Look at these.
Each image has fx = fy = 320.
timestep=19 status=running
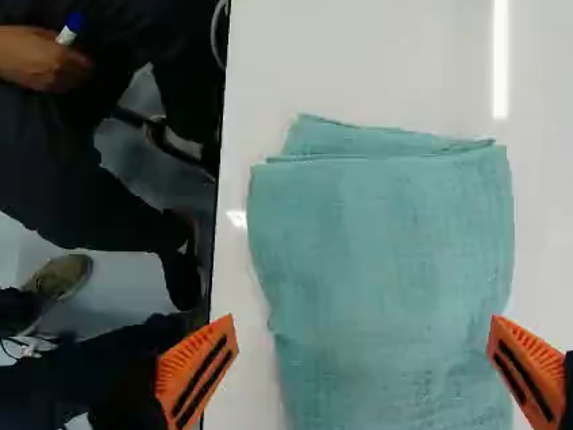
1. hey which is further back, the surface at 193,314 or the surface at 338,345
the surface at 193,314
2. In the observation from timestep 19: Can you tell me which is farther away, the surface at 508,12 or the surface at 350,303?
the surface at 508,12
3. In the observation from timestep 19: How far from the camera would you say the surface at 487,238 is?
206 mm
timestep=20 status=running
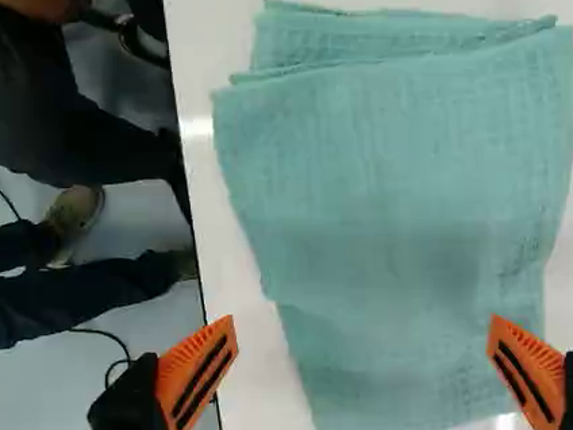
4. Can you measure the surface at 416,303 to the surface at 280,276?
82 mm
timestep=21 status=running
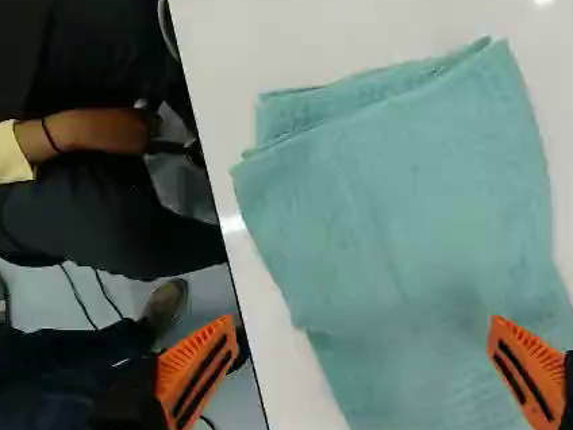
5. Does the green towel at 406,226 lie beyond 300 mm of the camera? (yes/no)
no
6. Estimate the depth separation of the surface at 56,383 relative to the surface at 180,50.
394 mm
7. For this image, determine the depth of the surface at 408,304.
184 mm
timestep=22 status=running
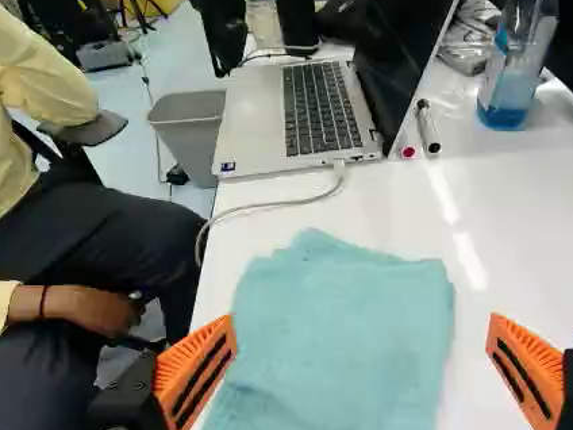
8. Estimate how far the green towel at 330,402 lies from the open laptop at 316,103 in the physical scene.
437 mm
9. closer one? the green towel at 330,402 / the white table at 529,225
the green towel
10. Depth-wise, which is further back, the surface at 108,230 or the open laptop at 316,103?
the surface at 108,230
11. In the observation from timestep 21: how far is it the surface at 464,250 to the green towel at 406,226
38 mm
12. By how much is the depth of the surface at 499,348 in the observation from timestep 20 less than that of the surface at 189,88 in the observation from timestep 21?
125 mm
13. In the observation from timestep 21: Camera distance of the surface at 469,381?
168 mm
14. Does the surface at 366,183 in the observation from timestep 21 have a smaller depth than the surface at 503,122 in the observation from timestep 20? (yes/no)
no
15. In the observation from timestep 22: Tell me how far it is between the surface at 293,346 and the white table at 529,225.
276 mm
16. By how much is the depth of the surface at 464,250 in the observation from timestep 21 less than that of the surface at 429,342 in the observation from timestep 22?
54 mm
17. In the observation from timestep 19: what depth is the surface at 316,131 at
239 mm
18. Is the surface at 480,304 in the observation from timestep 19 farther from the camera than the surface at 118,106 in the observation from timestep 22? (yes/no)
no
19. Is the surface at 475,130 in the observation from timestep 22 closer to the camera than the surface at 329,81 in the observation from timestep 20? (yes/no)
no
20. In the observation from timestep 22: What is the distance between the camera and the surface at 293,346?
251 mm
